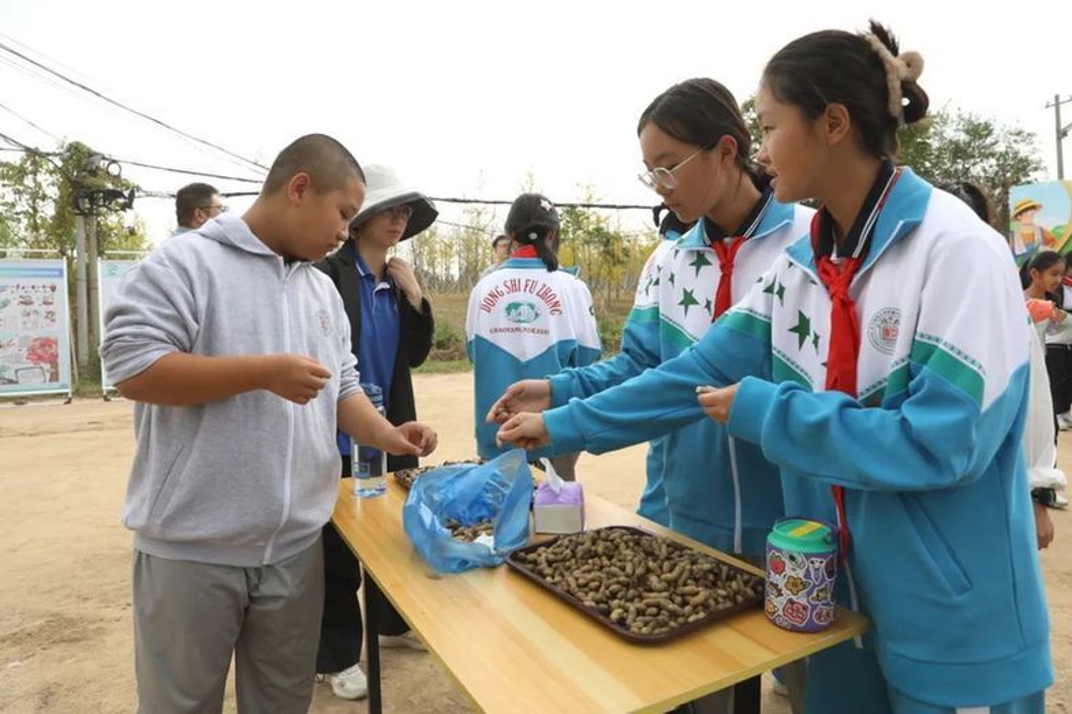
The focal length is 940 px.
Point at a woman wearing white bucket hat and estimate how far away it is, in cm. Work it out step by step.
Position in the image: (383, 366)
Edges: (346, 698), (391, 169)
Size in pixels = √((391 - 346)² + (698 - 169)²) = 531 px
Actual size ≈ 138.4 cm
Distance from the camera = focal length × actual size / size in pixels = 940 × 138.4 / 531 = 245.0 cm
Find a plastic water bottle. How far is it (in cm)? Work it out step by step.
Position in the image: (369, 455)
Edges: (368, 497), (373, 384)
Size in pixels = √((373 - 368)² + (497 - 384)²) = 113 px
Actual size ≈ 24.8 cm
Distance from the camera = focal length × actual size / size in pixels = 940 × 24.8 / 113 = 206.3 cm
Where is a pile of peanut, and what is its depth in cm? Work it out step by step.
Position in the image: (642, 578)
Edges: (514, 556), (759, 600)
Size in pixels = √((759 - 514)² + (600 - 556)²) = 249 px
Actual size ≈ 38.1 cm
Distance from the camera = focal length × actual size / size in pixels = 940 × 38.1 / 249 = 143.8 cm
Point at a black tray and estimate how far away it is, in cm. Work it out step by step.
Position in the image: (617, 627)
Edges: (505, 561), (759, 605)
Size in pixels = √((759 - 505)² + (605 - 561)²) = 258 px
Actual size ≈ 37.9 cm
Distance from the camera = focal length × actual size / size in pixels = 940 × 37.9 / 258 = 138.1 cm
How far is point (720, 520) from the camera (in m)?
1.722
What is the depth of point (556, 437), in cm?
162.1
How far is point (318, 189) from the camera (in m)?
1.638
